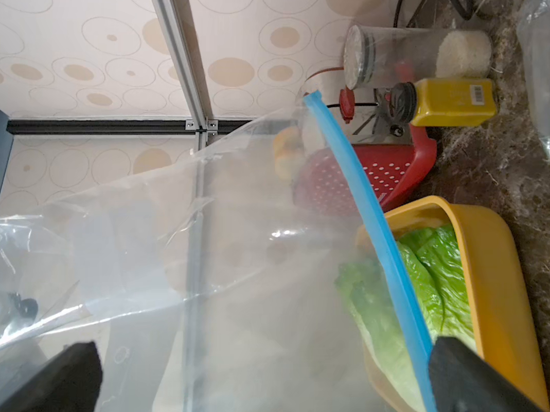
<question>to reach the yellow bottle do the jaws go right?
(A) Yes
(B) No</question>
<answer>A</answer>
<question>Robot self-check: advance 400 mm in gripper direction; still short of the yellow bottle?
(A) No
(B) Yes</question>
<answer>A</answer>
